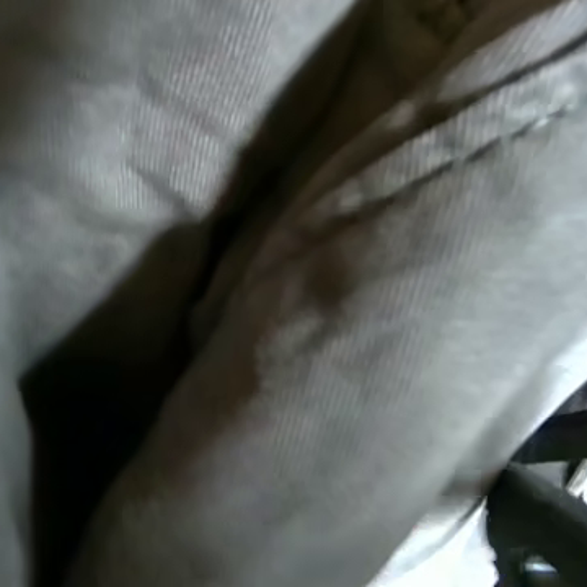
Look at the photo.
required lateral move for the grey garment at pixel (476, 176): right
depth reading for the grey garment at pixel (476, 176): 6.6 cm
